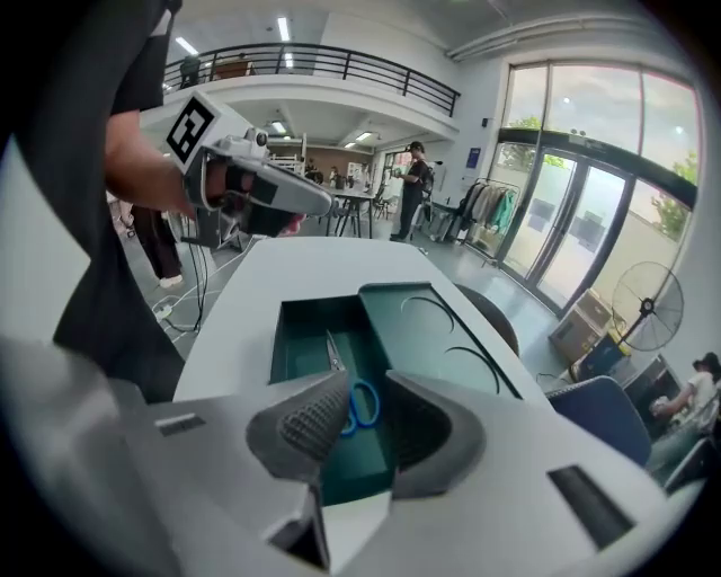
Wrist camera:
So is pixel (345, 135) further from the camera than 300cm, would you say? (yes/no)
yes

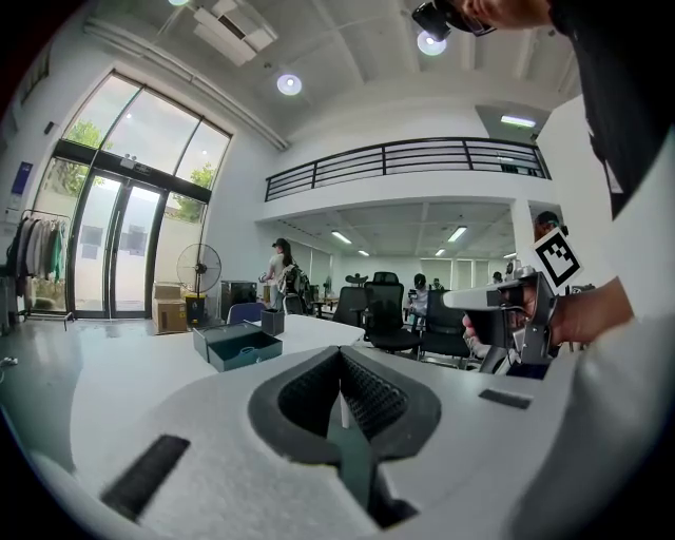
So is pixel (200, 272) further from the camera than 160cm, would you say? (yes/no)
yes

